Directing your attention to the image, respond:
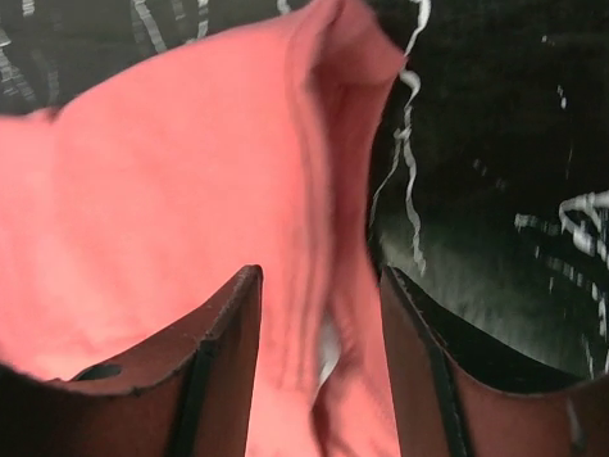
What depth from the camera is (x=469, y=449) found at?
0.200 feet

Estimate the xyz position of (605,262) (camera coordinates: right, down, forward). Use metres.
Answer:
(0.091, 0.010, 0.148)

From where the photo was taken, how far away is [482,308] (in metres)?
0.17

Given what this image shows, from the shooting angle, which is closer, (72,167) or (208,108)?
(208,108)

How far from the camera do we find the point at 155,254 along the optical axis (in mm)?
210

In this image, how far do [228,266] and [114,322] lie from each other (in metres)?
0.08

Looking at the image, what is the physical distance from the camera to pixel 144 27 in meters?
0.20

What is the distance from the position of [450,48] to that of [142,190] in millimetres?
127

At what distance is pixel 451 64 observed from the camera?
0.15m

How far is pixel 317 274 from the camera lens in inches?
6.63

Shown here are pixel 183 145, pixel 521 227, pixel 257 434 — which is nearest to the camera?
pixel 521 227

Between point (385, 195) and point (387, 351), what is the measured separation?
0.06m

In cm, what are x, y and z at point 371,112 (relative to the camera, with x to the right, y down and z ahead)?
(2.2, -3.8, 16.2)

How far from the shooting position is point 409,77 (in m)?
0.16

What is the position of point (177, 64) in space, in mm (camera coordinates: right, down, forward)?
(-44, -56, 173)

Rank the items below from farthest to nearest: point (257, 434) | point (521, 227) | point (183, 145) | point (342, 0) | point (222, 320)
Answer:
point (257, 434)
point (183, 145)
point (521, 227)
point (342, 0)
point (222, 320)

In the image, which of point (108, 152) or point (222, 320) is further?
point (108, 152)

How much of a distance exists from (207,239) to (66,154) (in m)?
0.07

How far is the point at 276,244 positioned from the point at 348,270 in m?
0.03

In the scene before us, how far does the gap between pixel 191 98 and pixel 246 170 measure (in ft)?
0.10

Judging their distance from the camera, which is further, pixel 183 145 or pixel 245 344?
pixel 183 145

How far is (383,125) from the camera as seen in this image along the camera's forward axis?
0.548 ft

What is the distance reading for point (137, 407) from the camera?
0.176 ft
